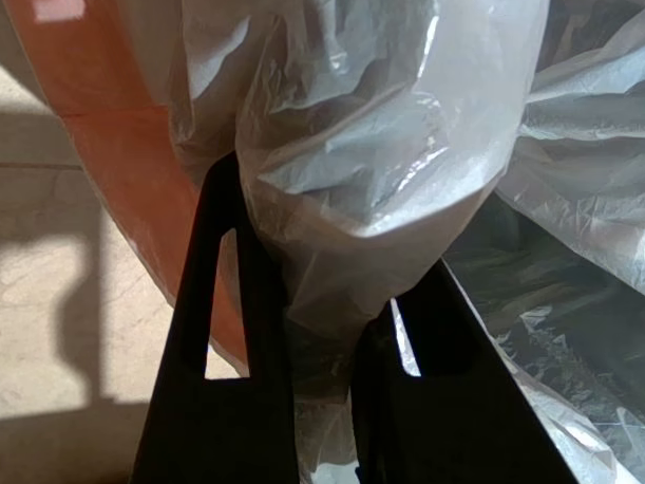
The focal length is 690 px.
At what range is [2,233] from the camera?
1.208ft

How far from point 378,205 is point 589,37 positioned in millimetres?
139

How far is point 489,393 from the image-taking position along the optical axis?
0.092 metres

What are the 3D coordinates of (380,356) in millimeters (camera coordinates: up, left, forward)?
(-15, -7, 96)

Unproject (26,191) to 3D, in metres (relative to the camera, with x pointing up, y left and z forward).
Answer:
(0.027, 0.163, 0.361)

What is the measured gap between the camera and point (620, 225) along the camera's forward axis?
186 millimetres

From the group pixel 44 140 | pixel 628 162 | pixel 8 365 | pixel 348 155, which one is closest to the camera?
pixel 348 155

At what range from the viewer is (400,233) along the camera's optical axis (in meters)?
0.090

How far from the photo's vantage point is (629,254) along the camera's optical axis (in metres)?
0.186

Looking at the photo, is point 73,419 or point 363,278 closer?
point 363,278

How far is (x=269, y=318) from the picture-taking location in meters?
0.097

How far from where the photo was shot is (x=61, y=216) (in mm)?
381

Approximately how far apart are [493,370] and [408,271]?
0.017 metres

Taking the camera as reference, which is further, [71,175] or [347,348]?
[71,175]

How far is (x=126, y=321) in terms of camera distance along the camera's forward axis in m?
0.449

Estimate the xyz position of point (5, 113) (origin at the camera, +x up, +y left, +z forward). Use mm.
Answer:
(65, 161, 328)

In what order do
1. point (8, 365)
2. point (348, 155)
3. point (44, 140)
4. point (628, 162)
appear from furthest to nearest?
point (8, 365) → point (44, 140) → point (628, 162) → point (348, 155)

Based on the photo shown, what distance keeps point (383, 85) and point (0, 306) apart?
37.6 cm

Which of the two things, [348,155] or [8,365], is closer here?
[348,155]

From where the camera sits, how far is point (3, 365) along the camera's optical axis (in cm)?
42.3
